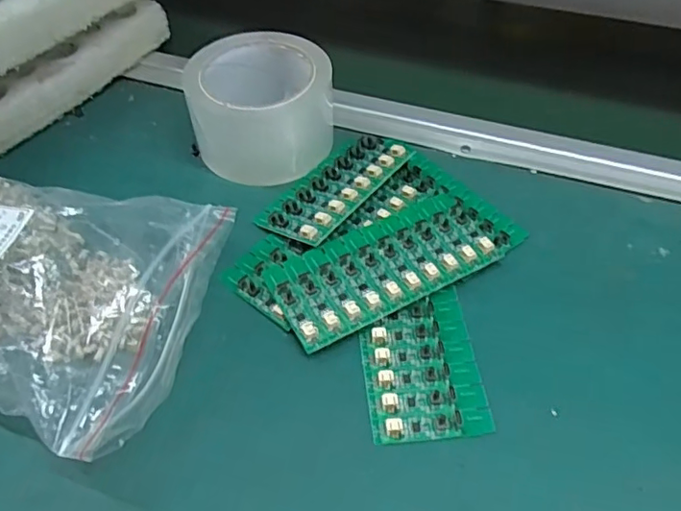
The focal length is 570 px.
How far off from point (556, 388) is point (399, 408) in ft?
0.287

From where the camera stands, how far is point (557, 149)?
1.455ft

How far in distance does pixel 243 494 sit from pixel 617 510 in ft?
0.579

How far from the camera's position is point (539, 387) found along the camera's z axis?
0.311 meters

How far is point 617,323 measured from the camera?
0.338 meters

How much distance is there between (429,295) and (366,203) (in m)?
0.085

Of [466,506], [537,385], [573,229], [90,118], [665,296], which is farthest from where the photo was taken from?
[90,118]

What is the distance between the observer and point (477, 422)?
0.295 metres

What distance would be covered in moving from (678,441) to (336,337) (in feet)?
0.605

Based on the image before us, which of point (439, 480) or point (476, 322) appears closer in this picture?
point (439, 480)

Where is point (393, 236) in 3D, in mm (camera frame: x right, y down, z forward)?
(34, -12, 364)

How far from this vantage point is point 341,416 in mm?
301

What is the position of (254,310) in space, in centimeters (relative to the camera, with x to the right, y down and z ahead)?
(-5.2, 3.3, 34.2)

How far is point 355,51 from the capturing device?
69.1cm

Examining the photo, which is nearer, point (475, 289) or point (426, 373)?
point (426, 373)

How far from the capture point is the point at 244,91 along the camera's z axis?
0.444 metres

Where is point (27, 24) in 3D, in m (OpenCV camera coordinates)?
(-0.229, -0.169, 0.417)

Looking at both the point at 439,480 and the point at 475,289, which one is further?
the point at 475,289

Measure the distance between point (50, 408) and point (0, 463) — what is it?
48 millimetres

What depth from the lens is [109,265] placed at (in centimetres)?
36.0

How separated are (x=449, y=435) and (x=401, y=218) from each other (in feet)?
0.477

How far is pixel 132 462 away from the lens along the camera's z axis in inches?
10.92

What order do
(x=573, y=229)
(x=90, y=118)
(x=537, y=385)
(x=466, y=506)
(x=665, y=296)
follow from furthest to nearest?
1. (x=90, y=118)
2. (x=573, y=229)
3. (x=665, y=296)
4. (x=537, y=385)
5. (x=466, y=506)
